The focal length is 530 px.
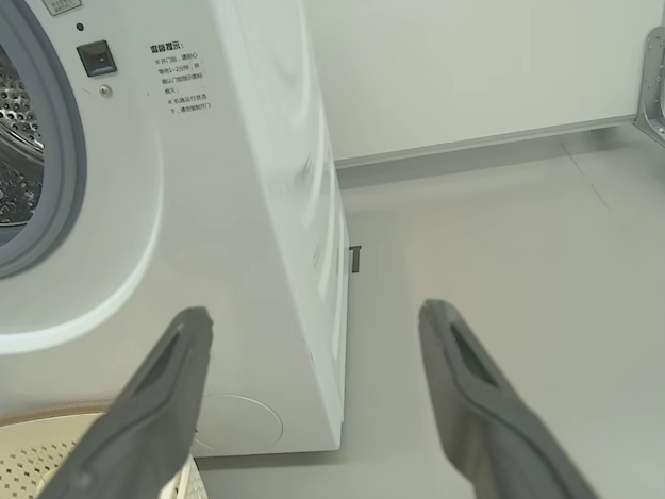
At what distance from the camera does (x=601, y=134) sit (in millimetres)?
1177

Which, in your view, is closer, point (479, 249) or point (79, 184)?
point (79, 184)

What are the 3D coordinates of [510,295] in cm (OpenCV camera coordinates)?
(26.7, 7.0, 79.8)

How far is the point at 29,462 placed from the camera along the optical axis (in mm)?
570

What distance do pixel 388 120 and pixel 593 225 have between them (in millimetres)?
422

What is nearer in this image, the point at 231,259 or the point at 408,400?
the point at 231,259

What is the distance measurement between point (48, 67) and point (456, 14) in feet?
2.510

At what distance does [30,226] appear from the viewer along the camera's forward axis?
44.9 cm

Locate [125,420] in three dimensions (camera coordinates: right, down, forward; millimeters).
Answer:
(-33, 27, 79)

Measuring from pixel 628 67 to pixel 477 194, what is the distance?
34.8 centimetres

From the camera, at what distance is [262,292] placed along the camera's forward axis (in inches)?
17.91

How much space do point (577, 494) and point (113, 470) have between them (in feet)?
0.211

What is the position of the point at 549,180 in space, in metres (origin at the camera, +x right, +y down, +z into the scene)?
(0.424, -0.135, 1.057)

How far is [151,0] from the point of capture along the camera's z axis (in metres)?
0.334

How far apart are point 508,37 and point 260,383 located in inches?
30.91

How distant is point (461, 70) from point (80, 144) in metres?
0.776

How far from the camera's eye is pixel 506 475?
2.94 inches

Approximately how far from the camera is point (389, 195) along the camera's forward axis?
1122mm

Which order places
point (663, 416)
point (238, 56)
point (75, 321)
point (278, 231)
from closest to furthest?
point (238, 56), point (278, 231), point (75, 321), point (663, 416)

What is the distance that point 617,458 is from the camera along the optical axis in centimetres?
55.2

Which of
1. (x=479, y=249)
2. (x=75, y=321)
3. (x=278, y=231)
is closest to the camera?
(x=278, y=231)

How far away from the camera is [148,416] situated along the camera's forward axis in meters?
0.080

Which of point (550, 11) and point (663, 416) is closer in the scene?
point (663, 416)
